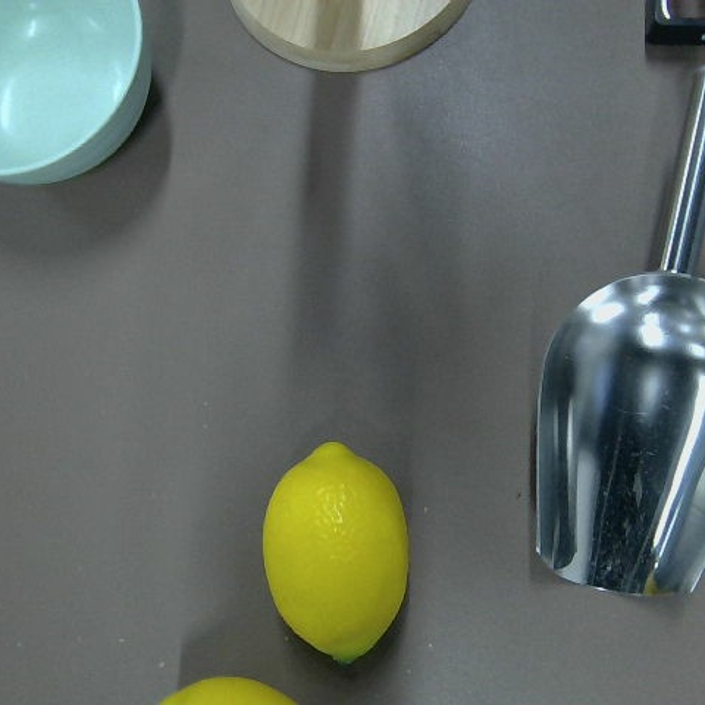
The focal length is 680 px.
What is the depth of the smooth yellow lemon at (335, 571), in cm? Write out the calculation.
Physical size ≈ 9.1 cm
Edges: (335, 442), (335, 658)
Size in the image = 658 - 442 = 216 px
Depth = focal length * physical size / size in the image = 680 * 9.1 / 216 = 28.6 cm
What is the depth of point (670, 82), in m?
0.354
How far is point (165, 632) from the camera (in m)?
0.343
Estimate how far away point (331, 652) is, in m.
0.290
